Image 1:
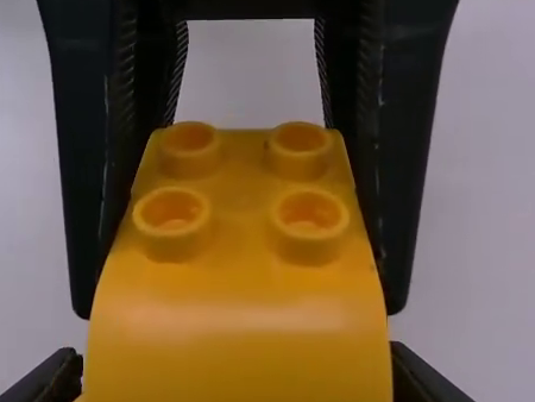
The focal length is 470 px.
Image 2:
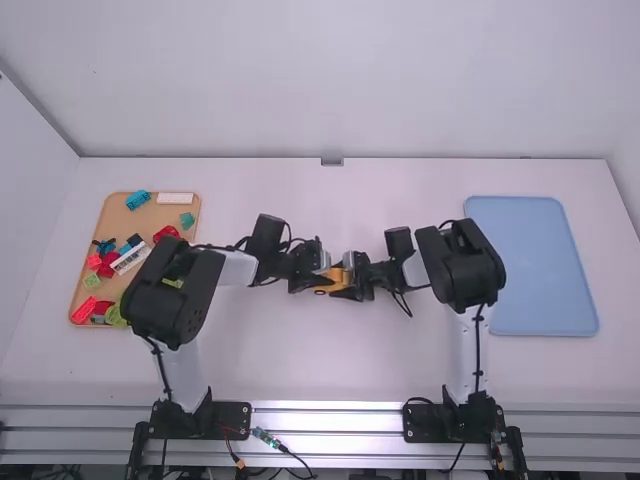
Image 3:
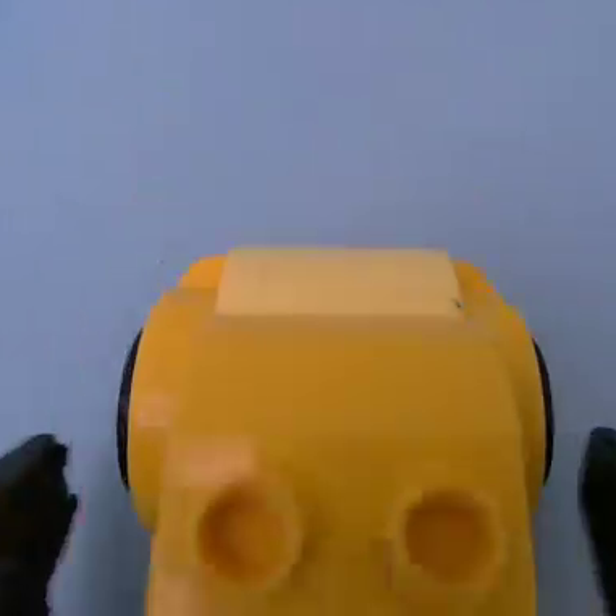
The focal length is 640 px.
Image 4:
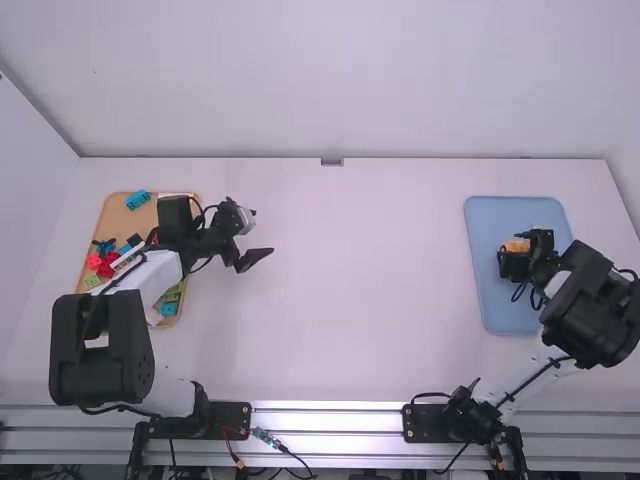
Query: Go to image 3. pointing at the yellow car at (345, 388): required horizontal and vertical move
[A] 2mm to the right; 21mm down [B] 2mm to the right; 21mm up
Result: B
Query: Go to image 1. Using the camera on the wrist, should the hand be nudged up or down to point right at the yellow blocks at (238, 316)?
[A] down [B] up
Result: B
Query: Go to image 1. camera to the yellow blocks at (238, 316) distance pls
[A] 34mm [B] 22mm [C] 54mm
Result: C
